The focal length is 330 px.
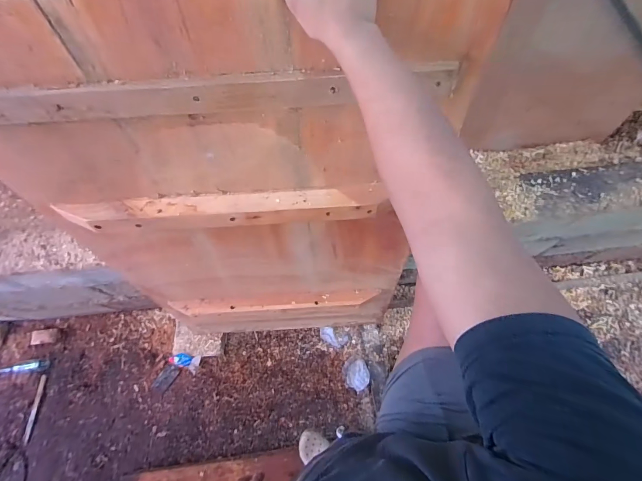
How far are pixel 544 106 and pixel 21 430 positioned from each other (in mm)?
2229

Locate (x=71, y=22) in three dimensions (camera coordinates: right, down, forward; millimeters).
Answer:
(-282, -248, 376)

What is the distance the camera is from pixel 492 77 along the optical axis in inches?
30.57

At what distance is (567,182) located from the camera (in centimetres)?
95.3

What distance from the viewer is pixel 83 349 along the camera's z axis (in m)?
1.508

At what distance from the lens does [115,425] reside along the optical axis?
1384 millimetres

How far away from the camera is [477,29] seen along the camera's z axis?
40.8cm

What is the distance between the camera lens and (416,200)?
0.284 meters

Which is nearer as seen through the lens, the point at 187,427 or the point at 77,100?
the point at 77,100

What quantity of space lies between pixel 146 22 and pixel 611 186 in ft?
3.856

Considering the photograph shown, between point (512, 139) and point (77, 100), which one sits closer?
point (77, 100)

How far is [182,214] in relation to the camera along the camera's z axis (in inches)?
24.70

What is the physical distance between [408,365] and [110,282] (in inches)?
40.68

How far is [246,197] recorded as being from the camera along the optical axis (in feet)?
2.094

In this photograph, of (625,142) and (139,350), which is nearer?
(625,142)

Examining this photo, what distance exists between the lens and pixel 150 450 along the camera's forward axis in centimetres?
134.2

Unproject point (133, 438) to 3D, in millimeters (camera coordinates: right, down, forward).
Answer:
(-770, 816, 1365)

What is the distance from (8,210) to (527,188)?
62.42 inches

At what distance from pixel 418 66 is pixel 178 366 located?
1480 mm

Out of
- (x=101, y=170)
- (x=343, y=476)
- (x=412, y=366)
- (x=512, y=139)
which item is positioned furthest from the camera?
(x=512, y=139)

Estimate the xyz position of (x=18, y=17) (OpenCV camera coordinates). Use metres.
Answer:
(-0.337, -0.249, 0.370)

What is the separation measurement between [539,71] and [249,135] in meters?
0.679

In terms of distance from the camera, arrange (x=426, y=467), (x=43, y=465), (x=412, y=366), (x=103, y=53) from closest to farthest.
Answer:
1. (x=426, y=467)
2. (x=103, y=53)
3. (x=412, y=366)
4. (x=43, y=465)
